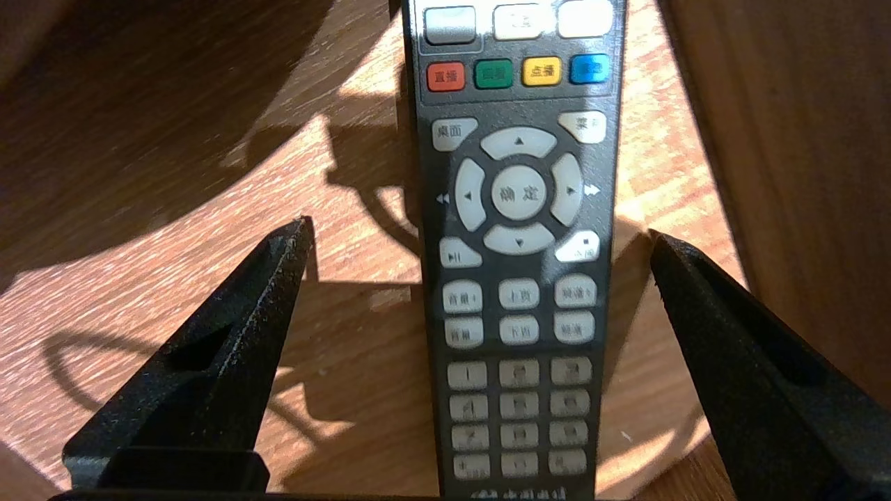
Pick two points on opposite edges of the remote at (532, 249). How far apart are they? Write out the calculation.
True size ~ 4.5 cm
Opposite edges: (425, 249), (610, 249)
Size in the image = 610 - 425 = 185 px
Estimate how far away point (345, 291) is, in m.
0.134
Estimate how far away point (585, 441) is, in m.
0.126
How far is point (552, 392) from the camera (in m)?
0.122
